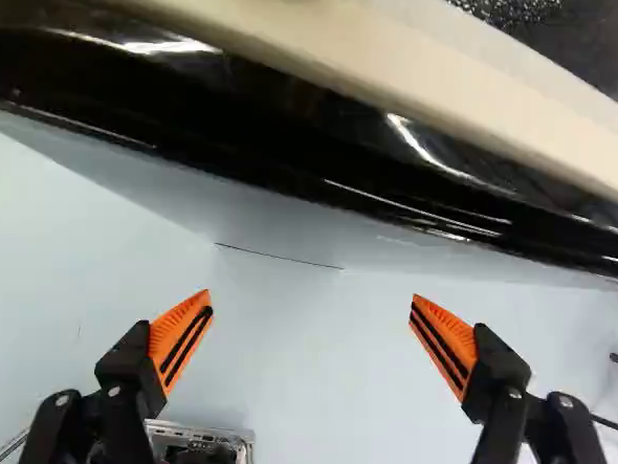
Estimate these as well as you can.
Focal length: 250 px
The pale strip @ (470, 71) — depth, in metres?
Estimated at 0.113 m.
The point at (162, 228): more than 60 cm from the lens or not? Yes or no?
yes
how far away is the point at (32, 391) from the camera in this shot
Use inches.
It's roughly 26.0 in from the lens.
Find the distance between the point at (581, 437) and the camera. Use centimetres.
The depth is 7.9 cm.
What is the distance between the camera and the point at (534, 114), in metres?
0.119 m.
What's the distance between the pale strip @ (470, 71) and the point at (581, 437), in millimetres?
My estimate is 152 mm.
